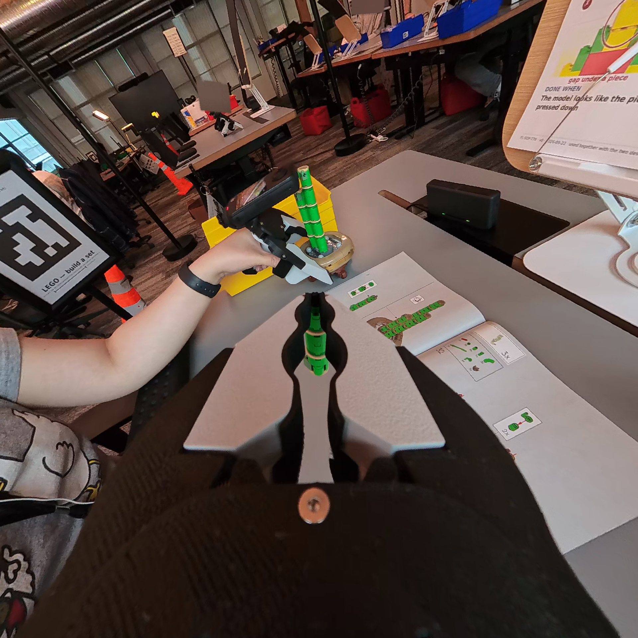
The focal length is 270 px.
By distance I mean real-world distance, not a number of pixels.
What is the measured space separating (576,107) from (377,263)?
283 mm

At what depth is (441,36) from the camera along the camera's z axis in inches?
65.23

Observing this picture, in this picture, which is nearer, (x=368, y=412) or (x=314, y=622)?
(x=314, y=622)

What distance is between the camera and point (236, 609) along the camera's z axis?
0.128ft

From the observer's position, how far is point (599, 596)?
17.3 centimetres

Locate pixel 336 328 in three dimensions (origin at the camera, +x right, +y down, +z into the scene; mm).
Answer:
(7, 4, 105)

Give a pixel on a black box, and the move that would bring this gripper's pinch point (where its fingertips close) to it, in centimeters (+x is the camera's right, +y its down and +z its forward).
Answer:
[462,203], offset (23.5, -17.4, 28.1)

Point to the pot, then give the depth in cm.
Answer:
(340, 250), 45.5 cm

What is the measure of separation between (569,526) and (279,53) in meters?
6.867

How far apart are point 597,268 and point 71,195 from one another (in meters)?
3.433

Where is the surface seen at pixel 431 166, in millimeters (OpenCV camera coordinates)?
(268, -364, 641)

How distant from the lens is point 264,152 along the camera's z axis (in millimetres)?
3832

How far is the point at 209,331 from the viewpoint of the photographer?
0.524 metres

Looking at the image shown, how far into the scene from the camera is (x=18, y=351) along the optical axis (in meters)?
0.355

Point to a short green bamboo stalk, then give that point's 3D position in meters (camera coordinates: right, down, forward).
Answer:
(315, 345), at (-0.002, 0.016, 0.161)

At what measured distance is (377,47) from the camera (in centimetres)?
245.1

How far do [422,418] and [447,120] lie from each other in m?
3.481

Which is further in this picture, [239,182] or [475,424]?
[239,182]

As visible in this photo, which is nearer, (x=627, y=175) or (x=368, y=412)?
(x=368, y=412)

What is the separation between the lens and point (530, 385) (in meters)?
0.265
